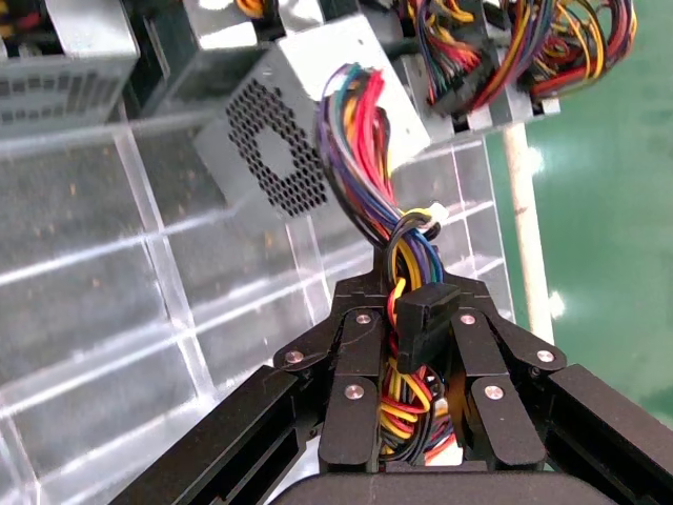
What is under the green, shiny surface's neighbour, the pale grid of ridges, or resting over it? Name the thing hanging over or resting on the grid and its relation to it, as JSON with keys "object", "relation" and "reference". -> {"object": "metal power supply", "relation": "over", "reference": "ridged grid surface"}
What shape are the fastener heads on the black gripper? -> Round
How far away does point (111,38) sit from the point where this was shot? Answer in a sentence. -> Its depth is about 215 millimeters.
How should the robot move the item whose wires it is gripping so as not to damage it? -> Lift it slowly and smoothly, without jerking or twisting the wires.
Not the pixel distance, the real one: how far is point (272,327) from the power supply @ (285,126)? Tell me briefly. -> ~208 millimeters
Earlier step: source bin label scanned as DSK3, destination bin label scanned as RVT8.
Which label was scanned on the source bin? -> DSK3
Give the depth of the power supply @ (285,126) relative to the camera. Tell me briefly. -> About 257 millimeters from the camera.
